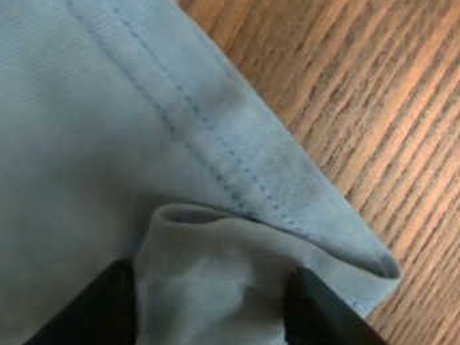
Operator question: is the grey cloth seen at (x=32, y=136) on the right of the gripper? Nope.
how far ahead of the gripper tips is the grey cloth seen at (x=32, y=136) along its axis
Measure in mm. 7 mm.
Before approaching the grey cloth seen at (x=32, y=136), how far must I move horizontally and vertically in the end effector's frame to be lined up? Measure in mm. Left 36 mm, then up 33 mm.
